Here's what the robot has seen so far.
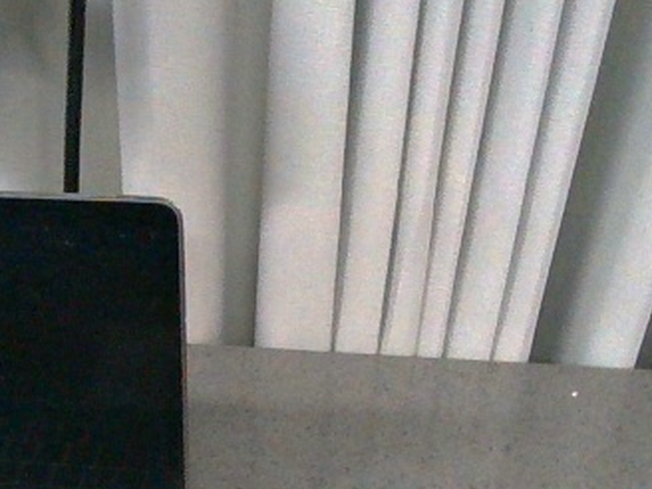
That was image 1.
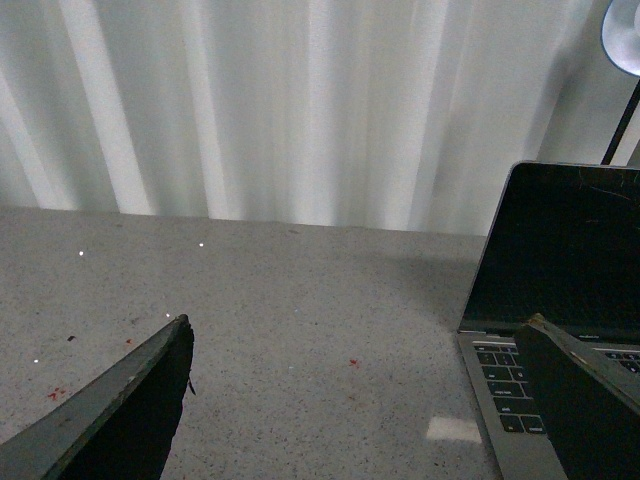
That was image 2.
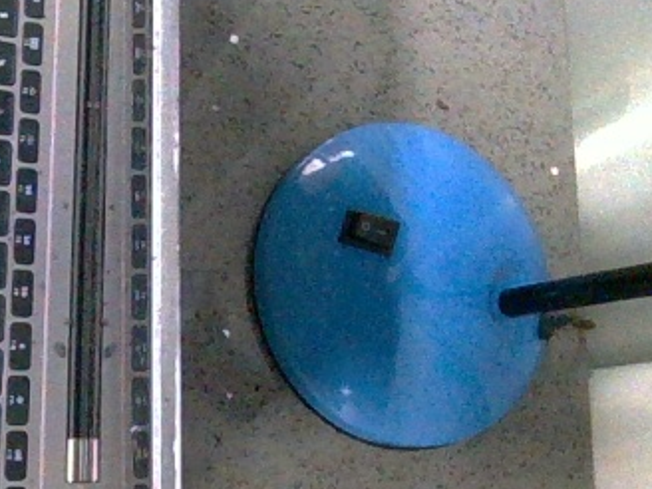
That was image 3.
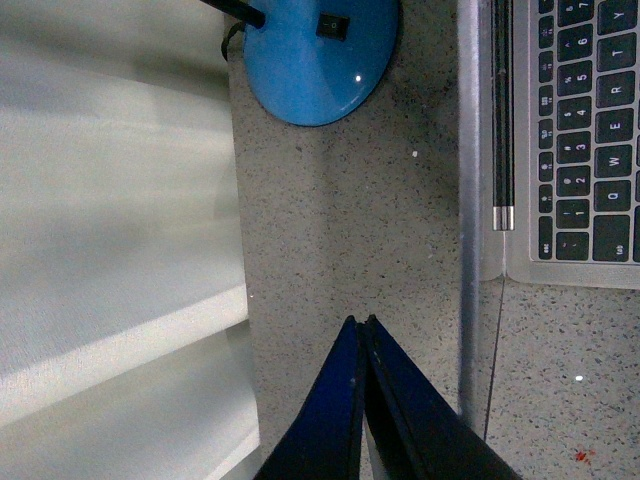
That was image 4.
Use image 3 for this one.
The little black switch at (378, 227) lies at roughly 12 inches from the camera.
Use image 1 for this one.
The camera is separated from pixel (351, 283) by 24 inches.
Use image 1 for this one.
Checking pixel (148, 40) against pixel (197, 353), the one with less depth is pixel (148, 40).
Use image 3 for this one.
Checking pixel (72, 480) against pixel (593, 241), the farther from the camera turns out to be pixel (593, 241).
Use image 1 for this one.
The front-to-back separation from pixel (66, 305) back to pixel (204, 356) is 11 inches.
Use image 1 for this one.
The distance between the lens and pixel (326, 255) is 23 inches.
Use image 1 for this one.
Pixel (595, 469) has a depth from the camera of 20 inches.
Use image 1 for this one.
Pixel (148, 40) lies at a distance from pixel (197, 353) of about 9 inches.
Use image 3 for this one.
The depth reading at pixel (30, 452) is 10 inches.
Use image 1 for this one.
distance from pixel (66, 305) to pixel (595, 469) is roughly 14 inches
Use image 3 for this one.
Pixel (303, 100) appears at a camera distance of 14 inches.
